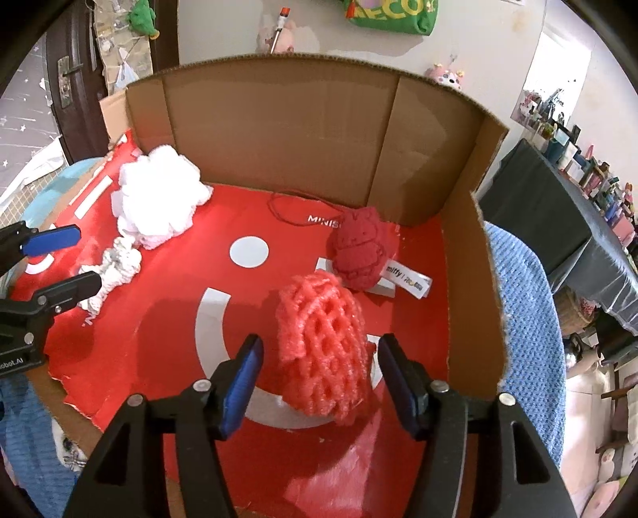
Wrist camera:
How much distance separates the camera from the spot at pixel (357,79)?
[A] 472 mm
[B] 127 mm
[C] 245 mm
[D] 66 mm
B
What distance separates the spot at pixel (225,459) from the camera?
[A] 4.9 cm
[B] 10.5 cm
B
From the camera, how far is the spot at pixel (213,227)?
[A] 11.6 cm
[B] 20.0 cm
B
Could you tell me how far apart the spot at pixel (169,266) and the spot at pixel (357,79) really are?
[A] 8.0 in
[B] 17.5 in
A
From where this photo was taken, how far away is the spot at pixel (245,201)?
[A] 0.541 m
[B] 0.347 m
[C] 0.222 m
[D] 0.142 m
C
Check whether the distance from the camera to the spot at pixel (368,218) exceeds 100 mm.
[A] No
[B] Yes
B
